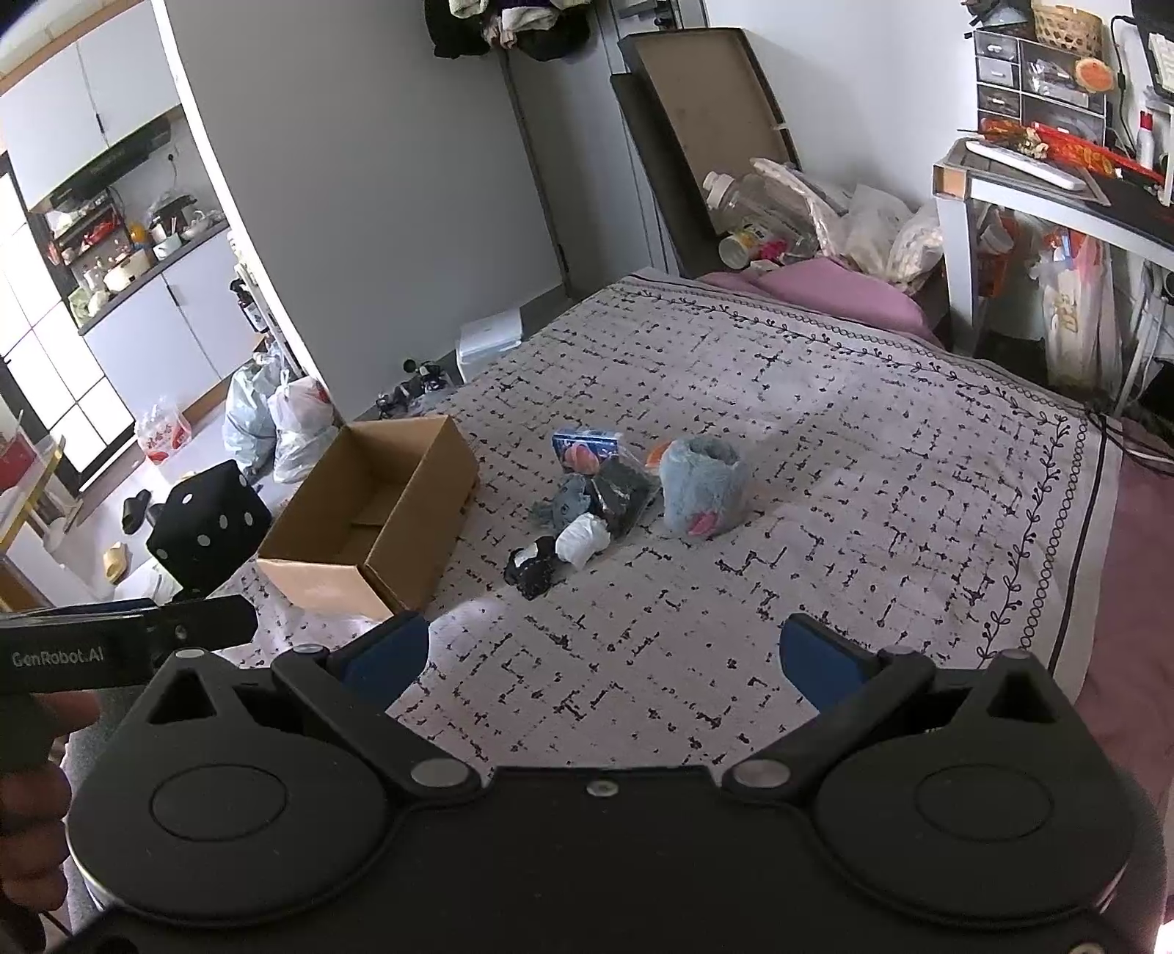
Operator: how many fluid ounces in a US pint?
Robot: A US pint is 16 US fluid ounces.
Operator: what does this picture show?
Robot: It shows a gripper's view of a patterned bed in a cluttered room, with an open cardboard box and some small soft items on it.
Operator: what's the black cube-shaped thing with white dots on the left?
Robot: A large soft-looking die
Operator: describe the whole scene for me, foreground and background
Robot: A black gripper with blue pads is held over a bed covered with a pale, dark-patterned cloth, where an open cardboard box and a small group of soft items sit. Behind it are a grey wall, a door and some plastic bags, with a cluttered desk on the right. On the left there's a kitchen area with white cabinets and more bags on the floor.
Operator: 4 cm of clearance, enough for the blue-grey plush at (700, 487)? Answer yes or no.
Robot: No.
